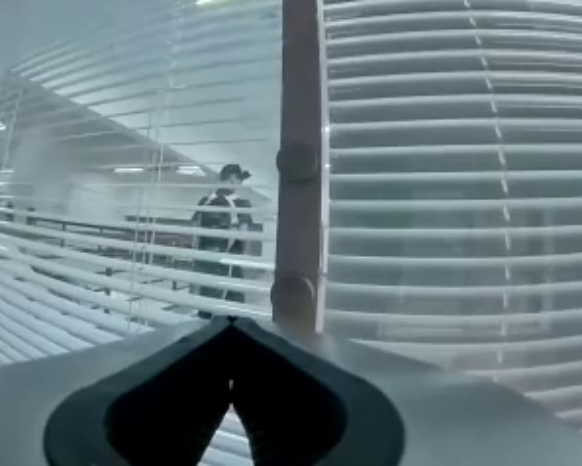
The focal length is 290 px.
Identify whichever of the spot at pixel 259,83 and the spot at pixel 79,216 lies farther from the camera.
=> the spot at pixel 79,216
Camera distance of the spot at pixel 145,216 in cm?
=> 29 centimetres
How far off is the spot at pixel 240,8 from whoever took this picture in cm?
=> 27 centimetres
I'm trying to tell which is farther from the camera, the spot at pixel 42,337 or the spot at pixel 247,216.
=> the spot at pixel 42,337
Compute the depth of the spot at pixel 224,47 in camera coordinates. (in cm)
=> 27 centimetres
